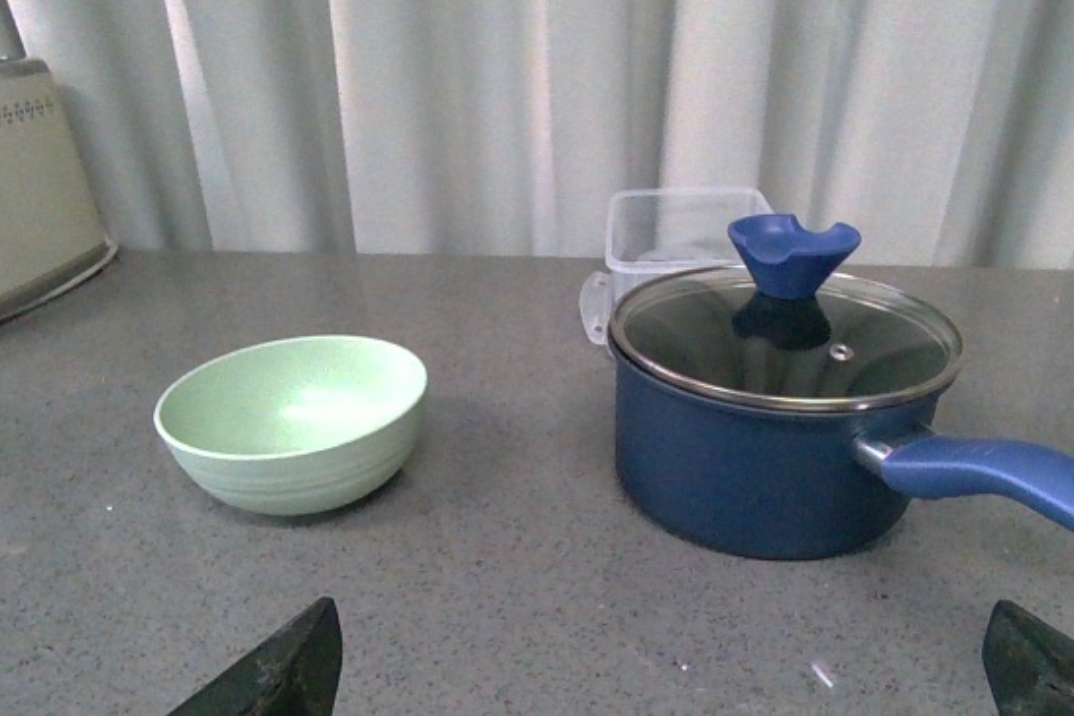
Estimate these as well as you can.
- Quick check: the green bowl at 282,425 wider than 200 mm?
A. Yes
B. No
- B
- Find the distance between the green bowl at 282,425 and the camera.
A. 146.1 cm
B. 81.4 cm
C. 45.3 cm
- C
